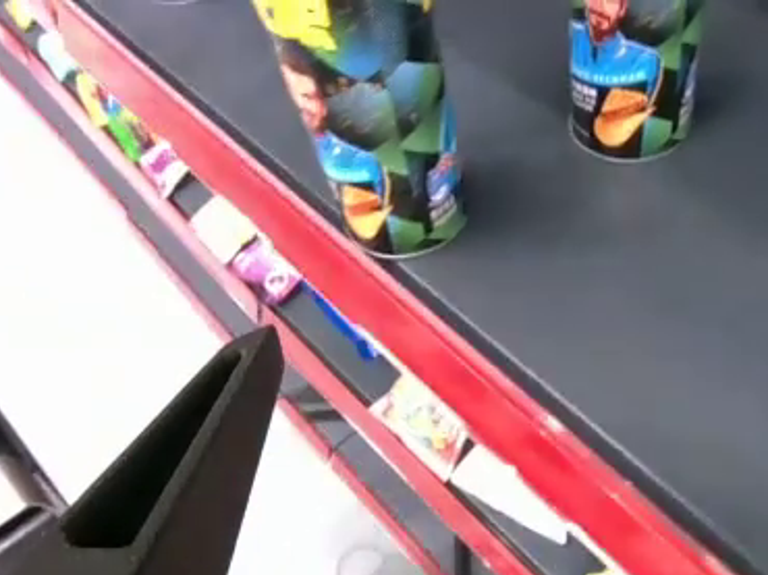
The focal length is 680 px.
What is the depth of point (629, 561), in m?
0.281
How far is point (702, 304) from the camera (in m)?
0.310
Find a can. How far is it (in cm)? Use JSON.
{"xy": [358, 50], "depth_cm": 23.6}
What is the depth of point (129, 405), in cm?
142.0
